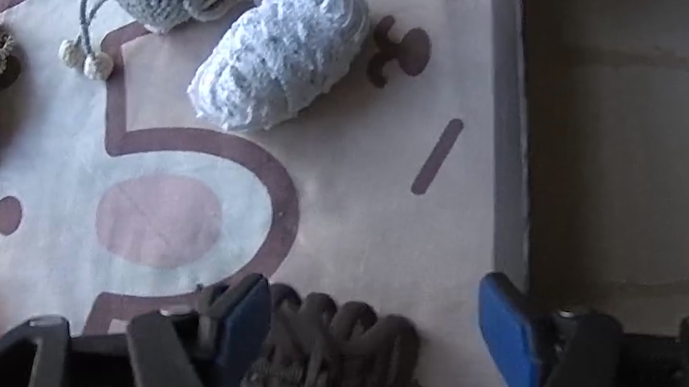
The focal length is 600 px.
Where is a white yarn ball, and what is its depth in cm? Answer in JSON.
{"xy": [297, 42], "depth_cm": 23.3}
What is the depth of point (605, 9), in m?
0.27
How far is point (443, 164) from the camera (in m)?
0.25
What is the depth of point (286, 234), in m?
0.25
